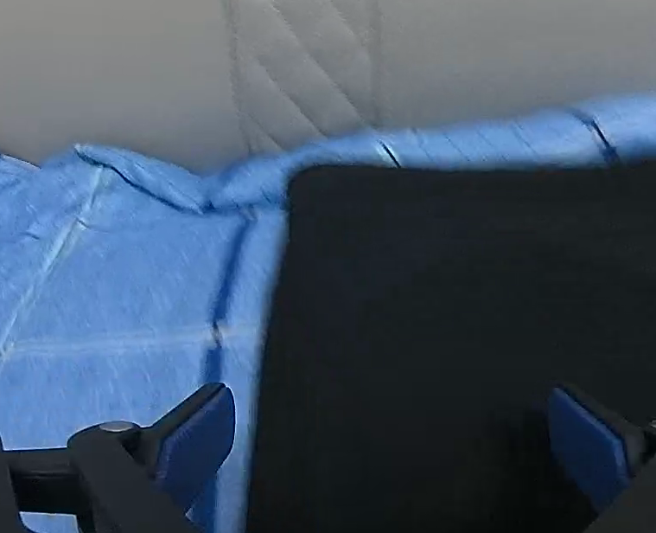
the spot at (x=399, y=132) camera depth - 14.0 inches
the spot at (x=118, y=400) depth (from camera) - 9.1 inches
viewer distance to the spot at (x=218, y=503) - 7.4 inches
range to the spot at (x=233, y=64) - 14.2 inches
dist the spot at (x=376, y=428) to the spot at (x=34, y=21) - 13.7 inches
